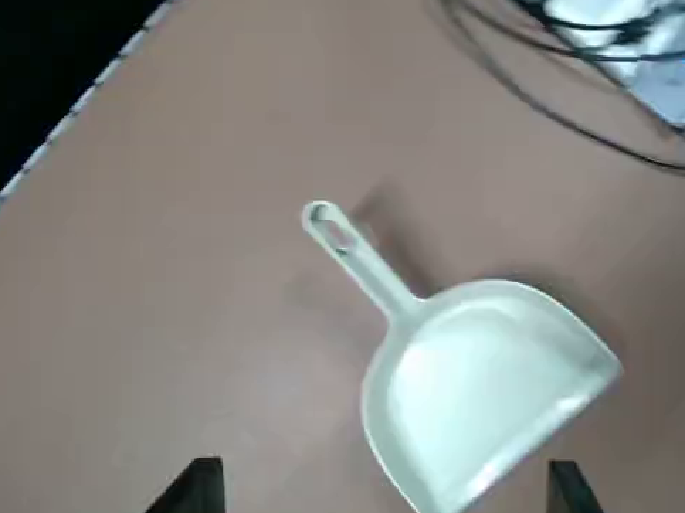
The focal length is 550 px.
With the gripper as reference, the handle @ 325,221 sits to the left.
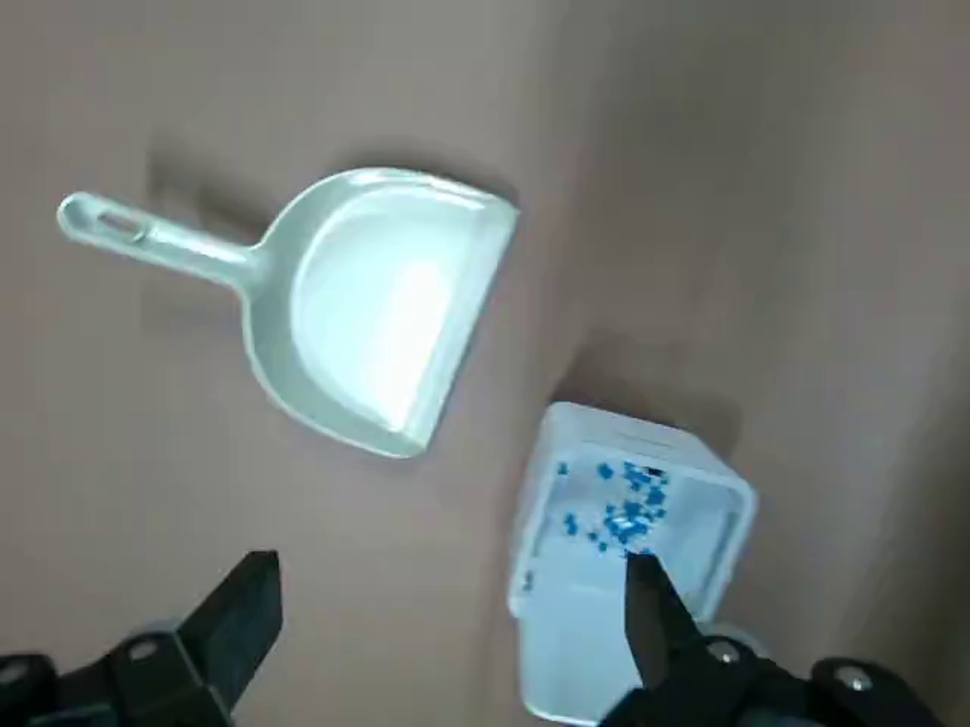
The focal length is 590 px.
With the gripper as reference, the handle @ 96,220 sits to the left.
